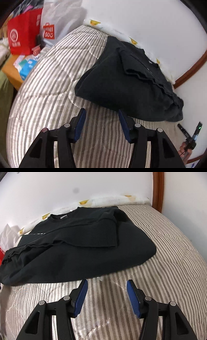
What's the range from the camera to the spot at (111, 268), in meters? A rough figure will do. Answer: Looks like 0.17 m.
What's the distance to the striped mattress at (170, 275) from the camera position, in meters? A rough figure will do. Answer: Looks like 0.15 m.
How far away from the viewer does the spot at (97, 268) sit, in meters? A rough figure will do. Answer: 0.16 m or so.
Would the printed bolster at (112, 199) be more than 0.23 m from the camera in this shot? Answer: Yes.
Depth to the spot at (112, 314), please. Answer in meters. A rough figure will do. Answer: The camera is 0.13 m from the spot at (112, 314).
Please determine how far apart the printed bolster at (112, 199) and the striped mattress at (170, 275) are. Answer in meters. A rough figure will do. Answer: Just about 0.45 m.
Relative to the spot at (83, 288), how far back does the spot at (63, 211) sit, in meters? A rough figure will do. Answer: 0.32 m farther.
